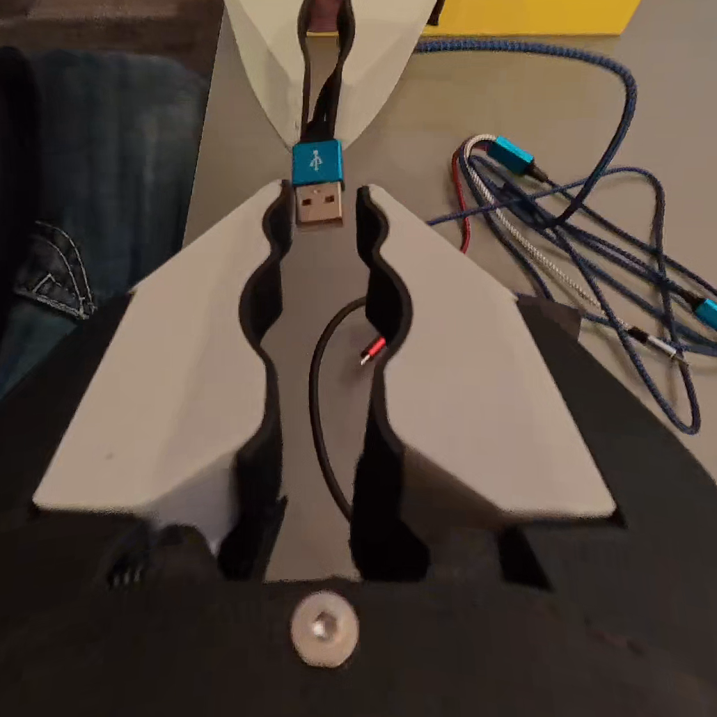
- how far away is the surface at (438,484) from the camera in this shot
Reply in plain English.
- Around 7.2 cm.
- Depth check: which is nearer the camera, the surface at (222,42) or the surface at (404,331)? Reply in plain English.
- the surface at (404,331)
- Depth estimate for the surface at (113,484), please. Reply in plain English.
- Roughly 6.8 cm from the viewpoint.
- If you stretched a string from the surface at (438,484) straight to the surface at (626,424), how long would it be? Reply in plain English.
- They're about 2.7 cm apart.
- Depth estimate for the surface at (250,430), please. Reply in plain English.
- About 7.4 cm.
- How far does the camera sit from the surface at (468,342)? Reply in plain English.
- It's 8.8 cm away.
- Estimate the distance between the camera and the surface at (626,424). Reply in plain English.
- Looks like 7.9 cm.
